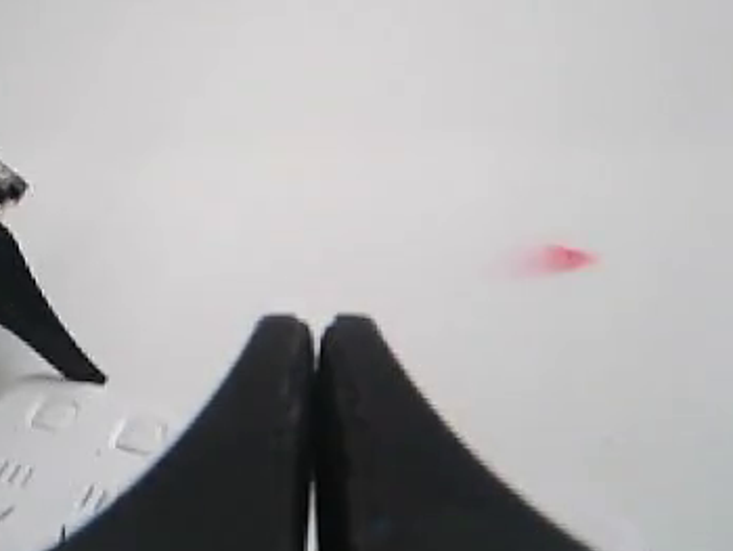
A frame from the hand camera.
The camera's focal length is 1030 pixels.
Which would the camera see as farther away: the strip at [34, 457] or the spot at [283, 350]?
strip at [34, 457]
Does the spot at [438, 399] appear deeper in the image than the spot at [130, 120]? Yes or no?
No
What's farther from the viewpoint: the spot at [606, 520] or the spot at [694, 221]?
spot at [694, 221]
